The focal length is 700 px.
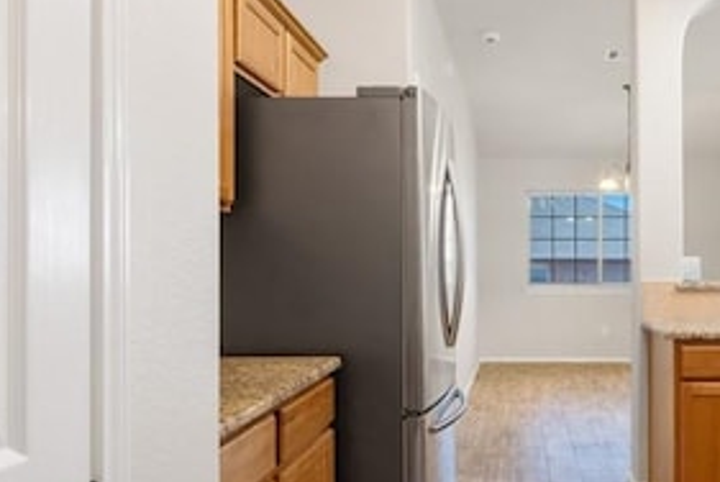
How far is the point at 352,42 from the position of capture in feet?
11.1

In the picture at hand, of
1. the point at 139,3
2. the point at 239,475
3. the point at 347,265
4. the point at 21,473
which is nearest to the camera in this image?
the point at 21,473

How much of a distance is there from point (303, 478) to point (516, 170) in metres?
7.13

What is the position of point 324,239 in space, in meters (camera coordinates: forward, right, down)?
(2.31, -0.09, 0.00)

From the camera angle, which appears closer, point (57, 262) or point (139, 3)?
point (57, 262)

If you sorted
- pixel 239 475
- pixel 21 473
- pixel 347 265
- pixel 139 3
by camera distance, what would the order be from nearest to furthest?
pixel 21 473 → pixel 139 3 → pixel 239 475 → pixel 347 265

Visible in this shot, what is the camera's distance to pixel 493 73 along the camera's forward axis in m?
5.67

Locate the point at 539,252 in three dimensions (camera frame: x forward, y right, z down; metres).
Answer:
(8.54, 2.28, 0.14)

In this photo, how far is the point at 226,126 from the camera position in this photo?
225 centimetres

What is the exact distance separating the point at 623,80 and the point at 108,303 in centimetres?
555

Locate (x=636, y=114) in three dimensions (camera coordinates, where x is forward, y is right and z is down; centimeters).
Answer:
(343, 143, -66)

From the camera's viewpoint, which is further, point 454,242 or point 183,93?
point 454,242

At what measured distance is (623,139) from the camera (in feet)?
25.1

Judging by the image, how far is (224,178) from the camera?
87.9 inches

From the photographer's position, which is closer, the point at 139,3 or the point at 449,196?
the point at 139,3

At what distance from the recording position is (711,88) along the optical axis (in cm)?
600

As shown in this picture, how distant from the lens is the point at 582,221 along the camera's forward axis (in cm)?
846

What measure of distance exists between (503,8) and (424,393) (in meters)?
2.86

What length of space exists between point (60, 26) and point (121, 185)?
0.18m

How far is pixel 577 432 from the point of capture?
15.7ft

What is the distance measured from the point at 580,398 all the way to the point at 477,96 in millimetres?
2921

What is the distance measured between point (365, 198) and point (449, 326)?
0.64 meters

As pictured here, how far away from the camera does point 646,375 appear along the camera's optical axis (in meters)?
3.31
